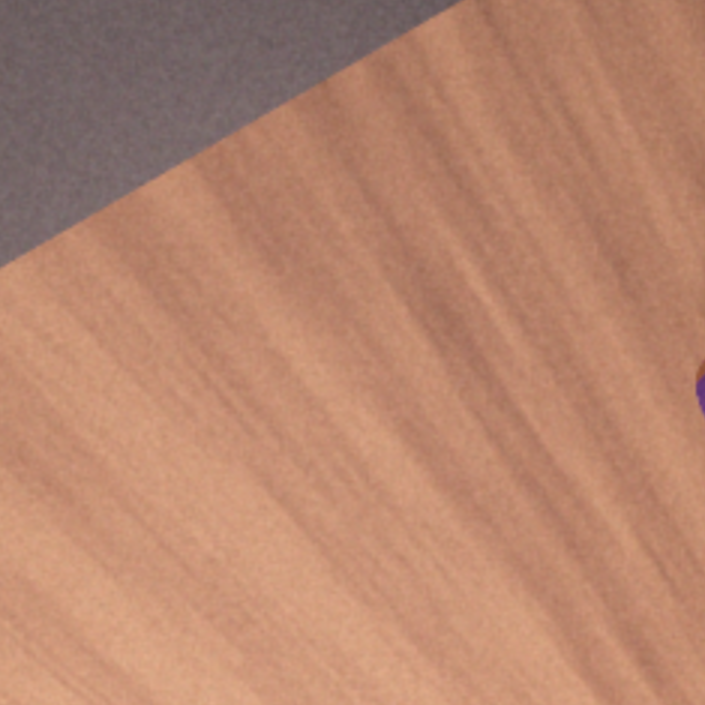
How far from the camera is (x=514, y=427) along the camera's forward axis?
30.8cm

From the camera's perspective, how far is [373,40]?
19.8 centimetres

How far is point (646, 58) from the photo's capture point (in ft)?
0.798

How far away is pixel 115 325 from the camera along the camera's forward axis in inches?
11.35

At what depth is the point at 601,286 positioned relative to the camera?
0.280 m

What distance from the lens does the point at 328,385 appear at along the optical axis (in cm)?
29.9

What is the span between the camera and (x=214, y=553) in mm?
337
